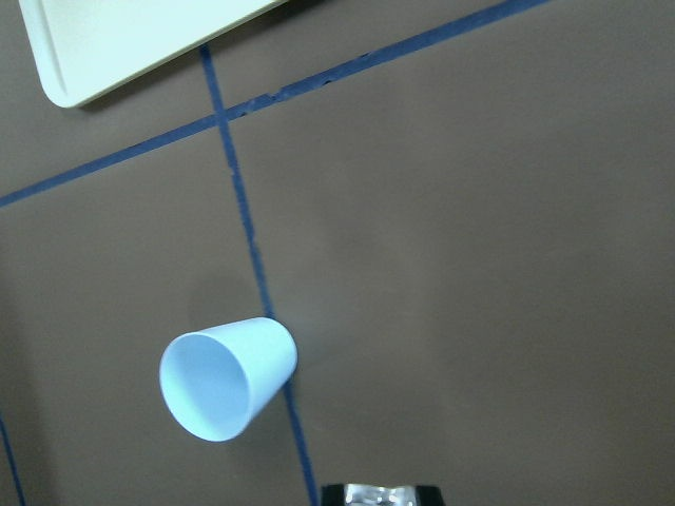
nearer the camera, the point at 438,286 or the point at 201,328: The point at 438,286
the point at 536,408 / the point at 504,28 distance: 0.248 metres
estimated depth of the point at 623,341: 0.302 metres
